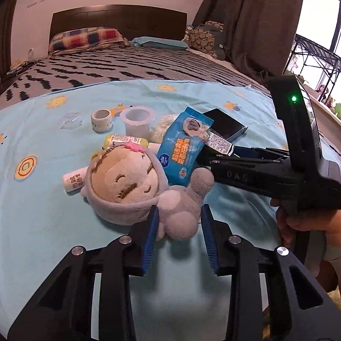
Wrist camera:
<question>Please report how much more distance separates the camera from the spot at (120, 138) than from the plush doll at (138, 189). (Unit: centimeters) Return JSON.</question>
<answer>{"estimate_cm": 6.1}</answer>
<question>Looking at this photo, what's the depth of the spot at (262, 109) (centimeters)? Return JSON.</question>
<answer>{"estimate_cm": 42.3}</answer>
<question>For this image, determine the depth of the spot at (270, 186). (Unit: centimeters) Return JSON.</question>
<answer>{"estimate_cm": 10.3}</answer>
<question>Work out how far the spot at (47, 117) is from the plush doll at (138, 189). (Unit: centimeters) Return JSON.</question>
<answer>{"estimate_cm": 27.6}</answer>
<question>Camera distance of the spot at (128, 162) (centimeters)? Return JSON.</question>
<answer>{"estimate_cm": 12.8}</answer>
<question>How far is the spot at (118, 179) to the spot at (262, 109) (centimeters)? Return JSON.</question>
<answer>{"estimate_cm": 48.8}</answer>
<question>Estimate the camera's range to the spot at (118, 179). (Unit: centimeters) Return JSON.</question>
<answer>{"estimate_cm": 12.1}</answer>
